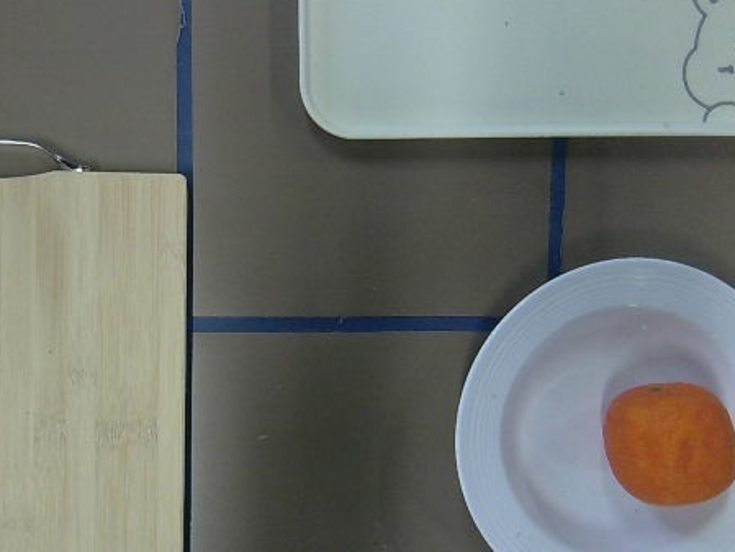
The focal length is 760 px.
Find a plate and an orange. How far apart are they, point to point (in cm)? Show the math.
Plate: pixel (613, 325), depth ≈ 47.8 cm
Orange: pixel (671, 447), depth ≈ 43.6 cm
Difference in the image plane ≈ 7.2 cm
Depth difference = 47.8 - 43.6 = 4.2 cm
Distance = √(difference in the image plane² + depth difference²) = √(7.2² + 4.2²) = 8.3 cm
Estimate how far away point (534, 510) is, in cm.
48.0
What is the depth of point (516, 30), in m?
0.481
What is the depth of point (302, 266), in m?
0.487
